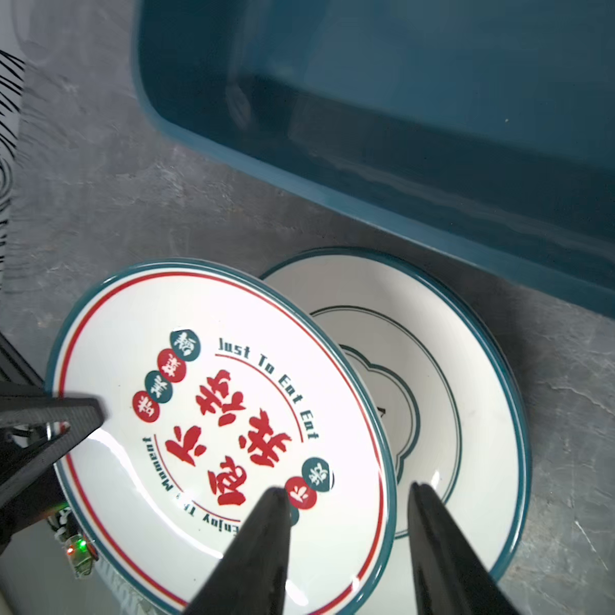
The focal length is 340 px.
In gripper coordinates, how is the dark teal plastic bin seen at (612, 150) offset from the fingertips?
Estimate: 12.3 centimetres to the right, 7.6 centimetres up and 10.6 centimetres forward.

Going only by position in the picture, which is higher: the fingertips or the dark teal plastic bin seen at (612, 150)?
In the picture, the dark teal plastic bin seen at (612, 150) appears higher than the fingertips.

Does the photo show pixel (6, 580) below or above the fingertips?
In the photo, pixel (6, 580) is below the fingertips.

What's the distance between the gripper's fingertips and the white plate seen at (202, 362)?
About 11.4 centimetres straight-line.

